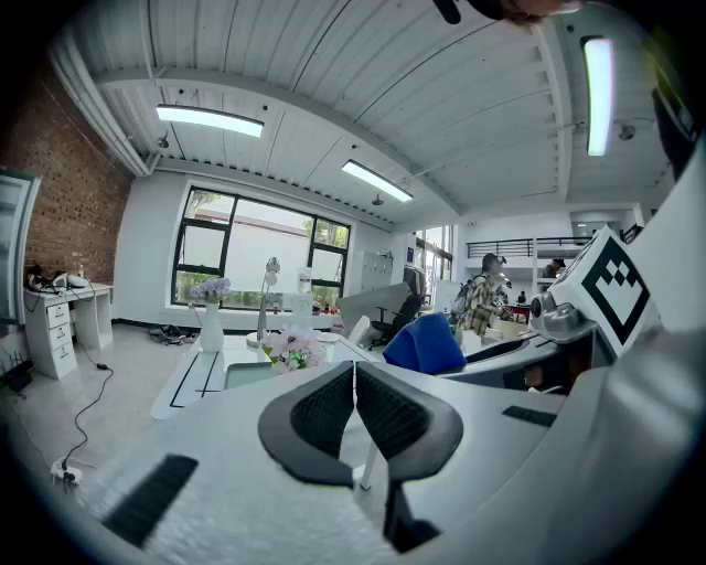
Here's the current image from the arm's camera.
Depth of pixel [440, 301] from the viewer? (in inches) The depth is 143.6 inches.
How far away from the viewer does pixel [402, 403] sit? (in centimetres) Estimated at 6.3 centimetres.
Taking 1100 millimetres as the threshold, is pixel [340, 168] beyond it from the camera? Yep
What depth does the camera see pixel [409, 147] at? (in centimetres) Its depth is about 171.6 centimetres.
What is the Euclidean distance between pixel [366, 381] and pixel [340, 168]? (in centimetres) The distance is about 291.0 centimetres.
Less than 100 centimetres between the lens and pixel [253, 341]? Yep
